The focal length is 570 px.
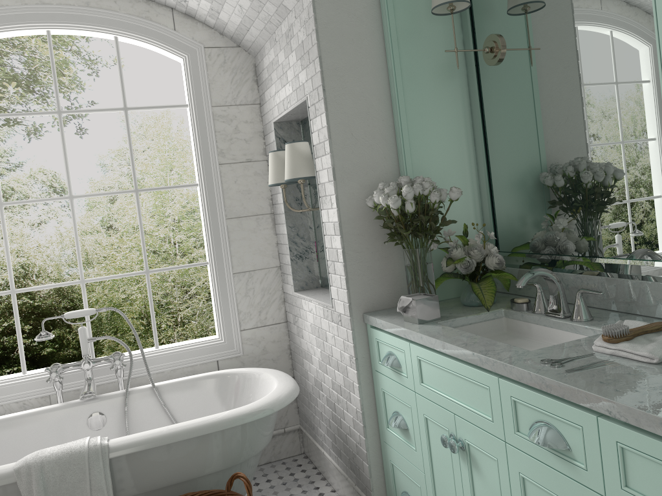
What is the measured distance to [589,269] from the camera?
2.35 m

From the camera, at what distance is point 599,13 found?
7.09ft

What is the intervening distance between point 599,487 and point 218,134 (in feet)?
9.84

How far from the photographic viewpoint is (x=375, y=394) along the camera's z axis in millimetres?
2813

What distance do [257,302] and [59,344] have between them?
5.49 meters

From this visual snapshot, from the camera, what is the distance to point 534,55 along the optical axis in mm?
2506

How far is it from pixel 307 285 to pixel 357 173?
3.69ft

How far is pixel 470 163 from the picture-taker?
9.74 ft

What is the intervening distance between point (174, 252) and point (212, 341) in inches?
202

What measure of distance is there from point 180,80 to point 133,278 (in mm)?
3045

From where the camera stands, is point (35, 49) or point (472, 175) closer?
point (472, 175)

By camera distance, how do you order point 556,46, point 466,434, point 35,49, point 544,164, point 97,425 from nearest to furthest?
point 466,434 → point 556,46 → point 544,164 → point 97,425 → point 35,49

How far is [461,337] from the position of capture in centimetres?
214

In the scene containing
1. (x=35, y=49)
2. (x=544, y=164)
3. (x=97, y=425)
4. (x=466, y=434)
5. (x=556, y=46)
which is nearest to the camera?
(x=466, y=434)

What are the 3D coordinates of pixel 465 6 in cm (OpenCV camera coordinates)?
(64, -103, 272)

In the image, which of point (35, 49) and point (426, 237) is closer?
point (426, 237)

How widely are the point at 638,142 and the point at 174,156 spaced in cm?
745

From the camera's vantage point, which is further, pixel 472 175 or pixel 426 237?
pixel 472 175

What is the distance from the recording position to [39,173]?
26.2 feet

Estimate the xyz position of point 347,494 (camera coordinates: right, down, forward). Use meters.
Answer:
(0.09, 1.51, 3.19)

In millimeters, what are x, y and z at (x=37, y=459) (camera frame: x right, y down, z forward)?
(-1226, 986, 2395)

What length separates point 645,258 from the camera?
210 centimetres

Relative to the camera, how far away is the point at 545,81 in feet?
8.08
